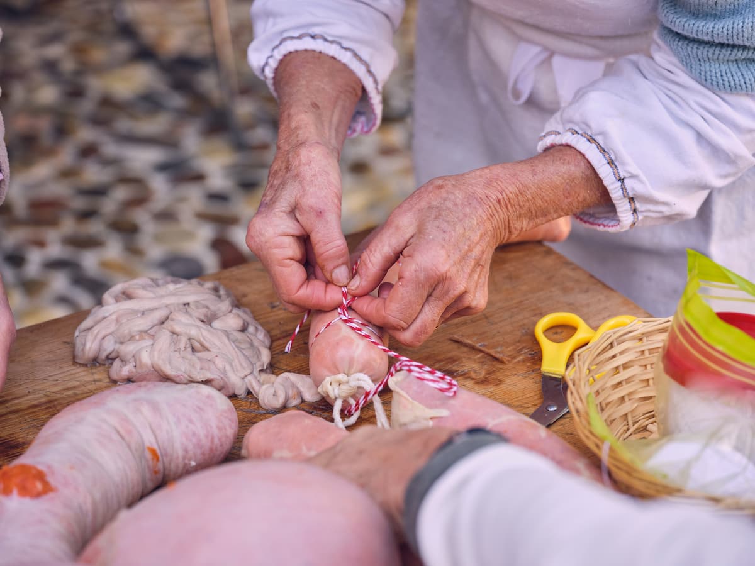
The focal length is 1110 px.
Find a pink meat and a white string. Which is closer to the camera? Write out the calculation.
Pink meat: pixel (495, 422), depth ≈ 77.1 cm
White string: pixel (346, 393), depth ≈ 86.5 cm
Depths: 77.1 < 86.5
Closer to the camera: pink meat
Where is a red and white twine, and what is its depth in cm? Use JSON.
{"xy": [399, 366], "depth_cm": 82.3}
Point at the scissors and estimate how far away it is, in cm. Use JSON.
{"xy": [561, 359], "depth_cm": 92.3}
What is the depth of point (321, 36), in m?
1.04
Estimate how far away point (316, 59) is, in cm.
104.4
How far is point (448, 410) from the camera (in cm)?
78.1
